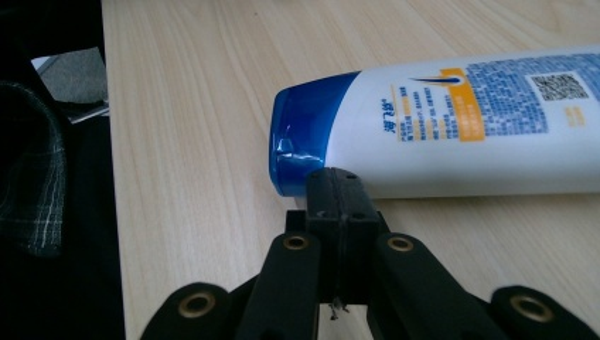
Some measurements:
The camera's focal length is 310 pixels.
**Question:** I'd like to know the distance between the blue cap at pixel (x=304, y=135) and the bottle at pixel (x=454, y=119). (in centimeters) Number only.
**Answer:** 5.3

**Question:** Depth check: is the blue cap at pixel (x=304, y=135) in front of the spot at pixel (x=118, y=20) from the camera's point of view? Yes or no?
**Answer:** Yes.

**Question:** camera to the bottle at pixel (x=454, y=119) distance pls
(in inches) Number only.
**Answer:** 4.2

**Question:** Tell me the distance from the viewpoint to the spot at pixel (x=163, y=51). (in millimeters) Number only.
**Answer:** 198

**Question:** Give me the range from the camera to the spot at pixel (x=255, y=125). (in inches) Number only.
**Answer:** 6.2

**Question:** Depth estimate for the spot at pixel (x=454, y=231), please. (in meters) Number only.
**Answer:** 0.118

